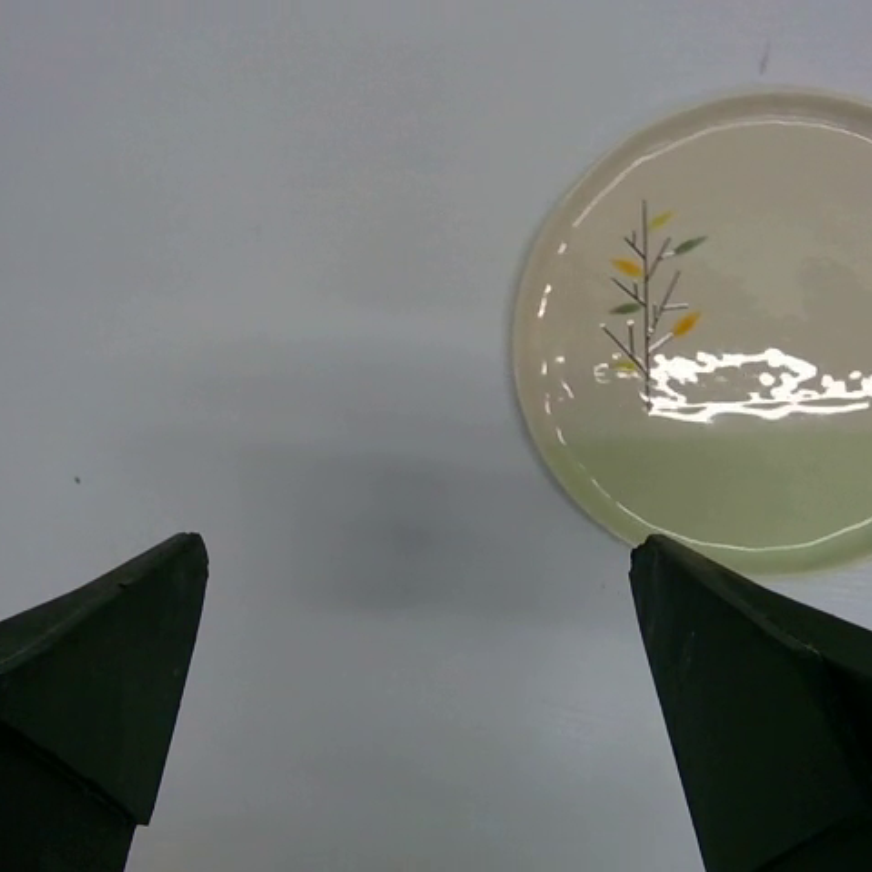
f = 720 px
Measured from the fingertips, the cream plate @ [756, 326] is 23.2 centimetres away.
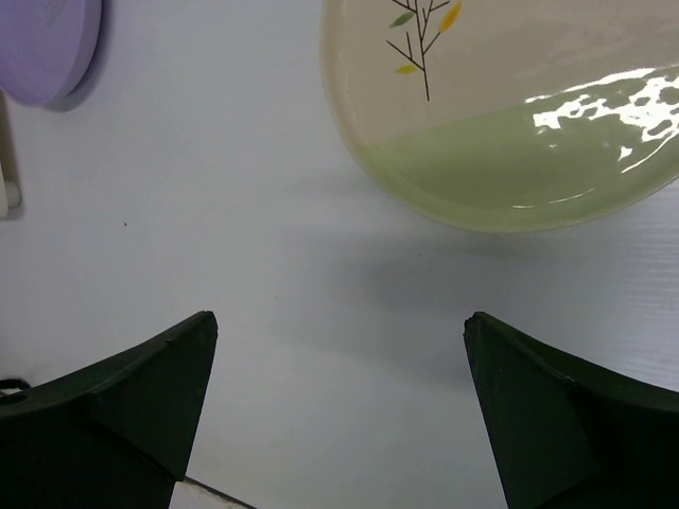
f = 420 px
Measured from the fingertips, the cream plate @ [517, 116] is 13.9 centimetres away.
